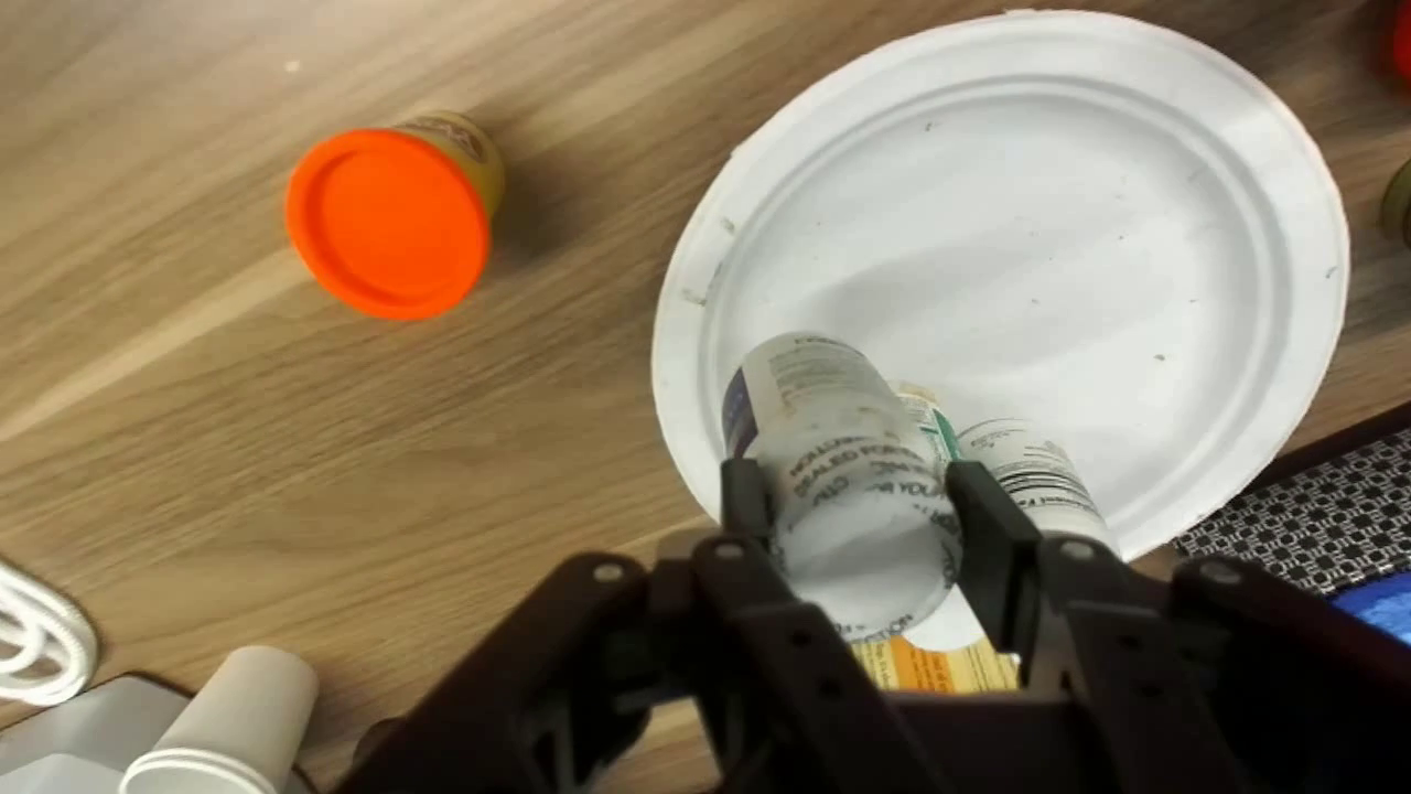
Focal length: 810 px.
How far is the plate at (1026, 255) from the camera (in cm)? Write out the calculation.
Physical span ≈ 20.6 cm
Opposite edges: (680, 241), (1345, 310)
Span in pixels = √((1345 - 680)² + (310 - 241)²) = 669 px
Depth = focal length · physical span / span in pixels = 810 · 20.6 / 669 = 24.9 cm
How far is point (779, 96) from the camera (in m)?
0.243
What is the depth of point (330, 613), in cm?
36.4
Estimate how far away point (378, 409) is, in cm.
30.6
